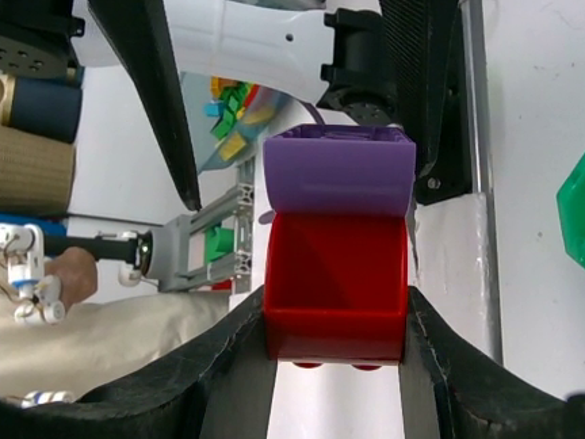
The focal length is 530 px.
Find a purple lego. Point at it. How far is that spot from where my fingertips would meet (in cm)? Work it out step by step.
Where the fingertips would meet: at (339, 293), depth ~ 14.9 cm
Purple lego: at (331, 170), depth ~ 11.2 cm
Forward = object depth - fingertip depth = 11.2 - 14.9 = -3.7 cm
Right of the fingertips ~ 0.0 cm
Down from the fingertips ~ -3.1 cm
Straight-line distance = sqrt(forward**2 + right**2 + down**2) = sqrt((-3.7)**2 + 0.0**2 + (-3.1)**2) = 4.8 cm
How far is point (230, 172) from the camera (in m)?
1.033
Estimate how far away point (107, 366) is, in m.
1.009
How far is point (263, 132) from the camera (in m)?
0.916
